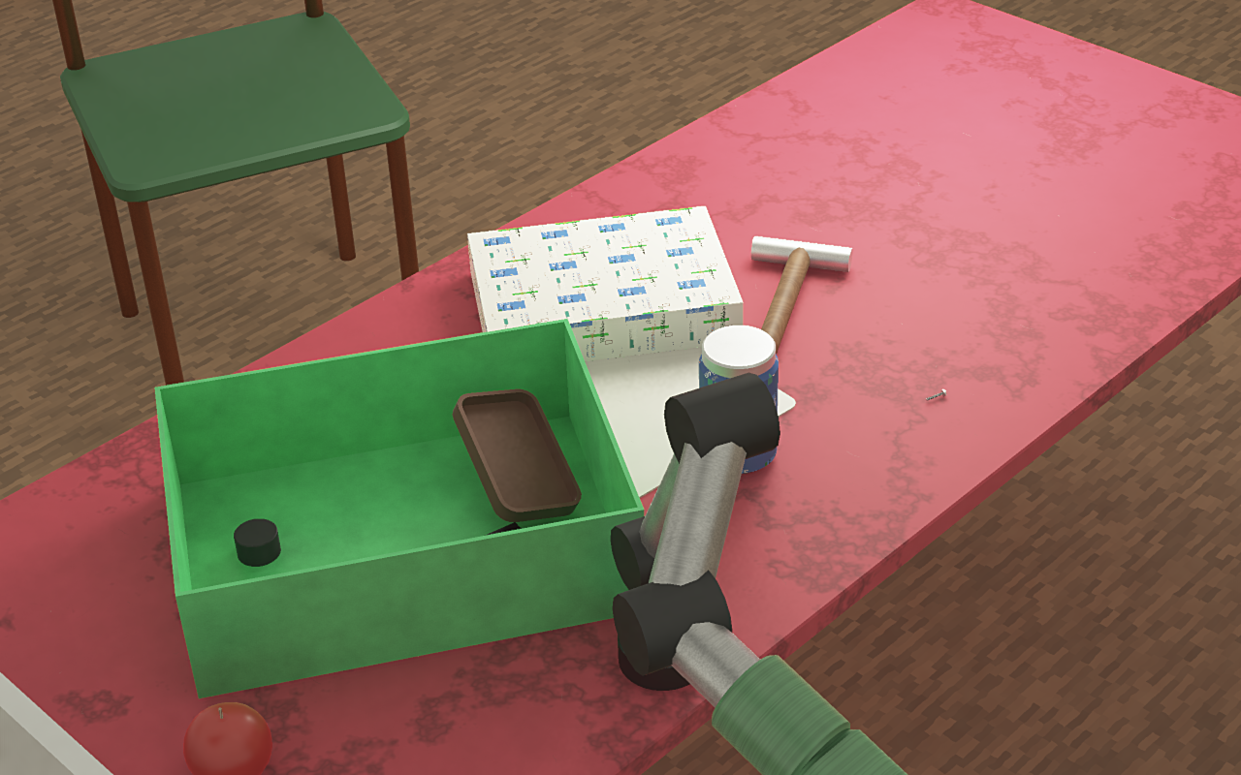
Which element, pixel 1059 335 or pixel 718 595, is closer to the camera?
pixel 718 595

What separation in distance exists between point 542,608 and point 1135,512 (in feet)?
4.404

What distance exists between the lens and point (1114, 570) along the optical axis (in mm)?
2727

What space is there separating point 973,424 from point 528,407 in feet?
1.463

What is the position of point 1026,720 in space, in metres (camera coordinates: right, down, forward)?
(0.514, 0.422, 2.509)

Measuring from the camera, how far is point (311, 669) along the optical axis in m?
1.721

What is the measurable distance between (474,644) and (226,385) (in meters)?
0.362

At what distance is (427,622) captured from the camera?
1.722 m

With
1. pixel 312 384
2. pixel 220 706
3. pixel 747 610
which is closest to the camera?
pixel 220 706

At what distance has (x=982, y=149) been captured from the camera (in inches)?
95.10

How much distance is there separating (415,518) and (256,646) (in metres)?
0.247

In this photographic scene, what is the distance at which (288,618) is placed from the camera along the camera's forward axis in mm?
1680

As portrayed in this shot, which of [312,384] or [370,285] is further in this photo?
[370,285]

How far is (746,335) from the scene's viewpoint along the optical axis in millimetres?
1889

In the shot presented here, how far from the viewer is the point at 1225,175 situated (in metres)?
2.349

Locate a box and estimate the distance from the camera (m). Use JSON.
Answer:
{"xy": [610, 281], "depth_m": 2.114}

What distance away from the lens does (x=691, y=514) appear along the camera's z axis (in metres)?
1.397

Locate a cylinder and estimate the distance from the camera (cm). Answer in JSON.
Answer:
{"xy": [257, 542], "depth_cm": 182.6}

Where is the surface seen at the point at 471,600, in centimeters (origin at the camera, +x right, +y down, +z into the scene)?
(-12.9, 18.5, 171.9)
